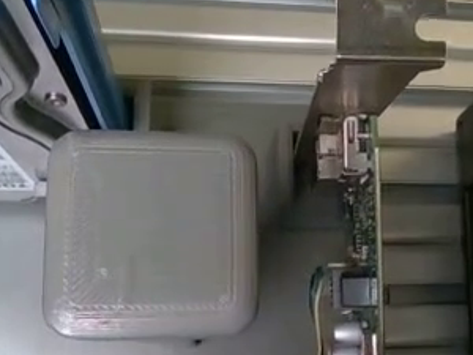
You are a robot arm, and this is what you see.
Question: Does `assert z(the white block at (148,231)) <= z(the gpu)` pass, with z the distance along the camera's optical axis?
A. no
B. yes
Answer: B

Question: If the arm carries something sideways from the white block at (148,231) to the gpu, which direction does it move across the picture, right or left?
A. right
B. left
Answer: A

Question: From the camera's viewpoint, on which side of the gpu is the white block at (148,231) located: left or right?
A. right
B. left
Answer: B

Question: If a radar at the camera scanned the scene, which of the gpu or the white block at (148,231) would give the shorter echo delay?
A. the gpu
B. the white block
Answer: B

